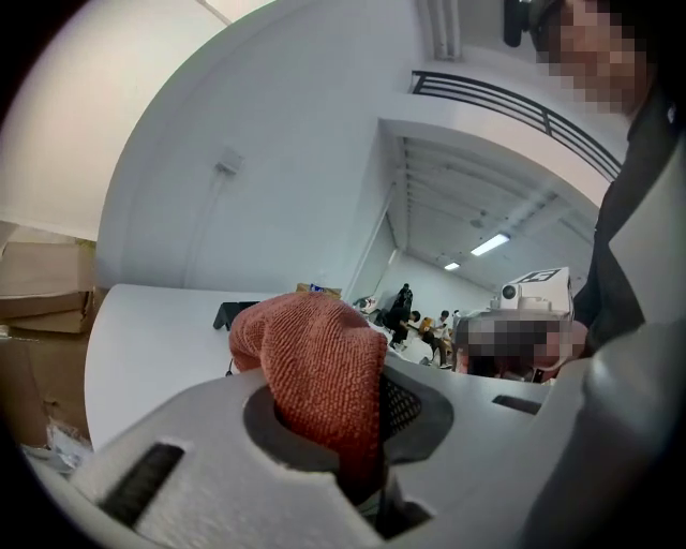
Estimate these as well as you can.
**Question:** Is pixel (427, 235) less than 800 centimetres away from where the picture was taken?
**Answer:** yes

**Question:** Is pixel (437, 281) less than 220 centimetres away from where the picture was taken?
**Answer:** no

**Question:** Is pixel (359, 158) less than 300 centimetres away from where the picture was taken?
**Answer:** yes

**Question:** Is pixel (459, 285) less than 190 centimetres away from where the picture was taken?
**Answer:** no

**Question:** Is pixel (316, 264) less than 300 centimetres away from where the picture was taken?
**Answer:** yes

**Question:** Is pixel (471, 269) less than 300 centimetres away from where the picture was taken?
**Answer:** no

